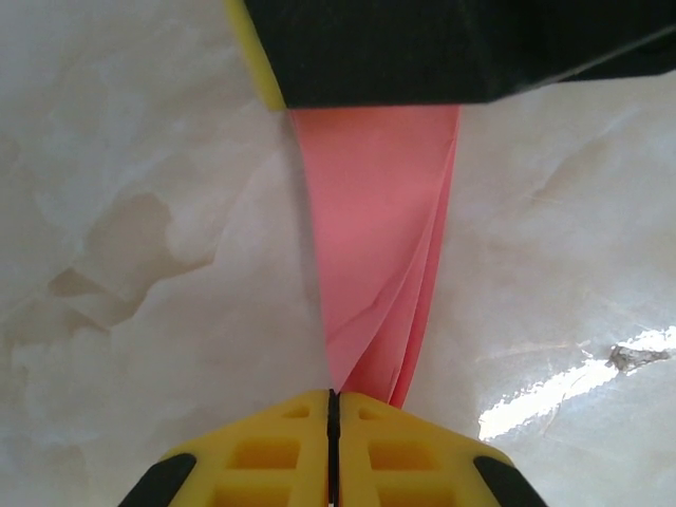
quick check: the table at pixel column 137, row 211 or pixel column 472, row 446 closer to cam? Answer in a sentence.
Out of the table at pixel column 137, row 211 and pixel column 472, row 446, closest to the camera is pixel column 472, row 446.
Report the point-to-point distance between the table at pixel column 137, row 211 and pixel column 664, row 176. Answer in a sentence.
distance from the table at pixel column 137, row 211 to pixel column 664, row 176 is roughly 12.8 centimetres
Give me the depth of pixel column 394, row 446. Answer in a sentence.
In this image, the depth of pixel column 394, row 446 is roughly 7.1 centimetres.
